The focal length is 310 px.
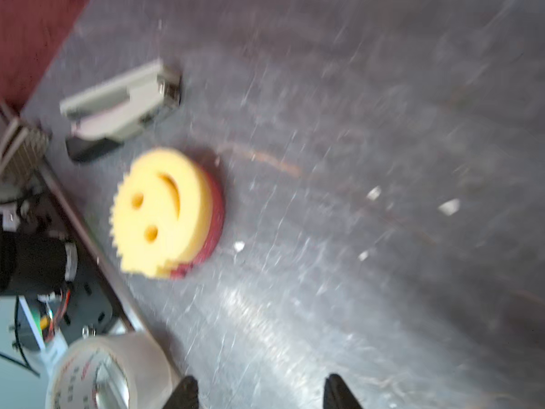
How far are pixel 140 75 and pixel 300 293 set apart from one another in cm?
25.2

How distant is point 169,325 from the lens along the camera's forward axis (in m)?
0.273

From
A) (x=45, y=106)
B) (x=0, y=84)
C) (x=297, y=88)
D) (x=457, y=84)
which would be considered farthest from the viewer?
(x=0, y=84)

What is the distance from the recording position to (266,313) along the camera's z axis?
24.3cm

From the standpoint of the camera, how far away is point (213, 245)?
0.267m

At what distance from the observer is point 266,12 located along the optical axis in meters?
0.305

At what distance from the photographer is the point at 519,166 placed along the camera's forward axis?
8.10 inches

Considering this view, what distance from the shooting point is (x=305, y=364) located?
0.734 ft

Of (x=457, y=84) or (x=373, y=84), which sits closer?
(x=457, y=84)

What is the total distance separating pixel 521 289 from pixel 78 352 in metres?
0.324

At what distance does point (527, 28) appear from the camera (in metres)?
0.222

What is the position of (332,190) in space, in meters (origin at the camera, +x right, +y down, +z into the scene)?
(0.047, -0.010, 0.246)

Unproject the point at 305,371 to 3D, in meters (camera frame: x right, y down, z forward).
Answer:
(0.024, 0.116, 0.223)

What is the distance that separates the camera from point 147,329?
0.281 meters

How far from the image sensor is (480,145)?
216mm

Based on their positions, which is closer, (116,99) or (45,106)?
(116,99)

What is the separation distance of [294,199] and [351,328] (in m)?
0.101

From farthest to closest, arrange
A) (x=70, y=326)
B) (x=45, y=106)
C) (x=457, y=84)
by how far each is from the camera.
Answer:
(x=45, y=106) > (x=70, y=326) > (x=457, y=84)

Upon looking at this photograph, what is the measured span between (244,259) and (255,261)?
0.010 metres

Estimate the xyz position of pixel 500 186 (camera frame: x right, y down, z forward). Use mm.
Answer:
(146, -10, 207)

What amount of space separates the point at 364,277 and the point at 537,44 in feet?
0.598

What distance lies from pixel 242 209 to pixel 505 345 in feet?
0.657
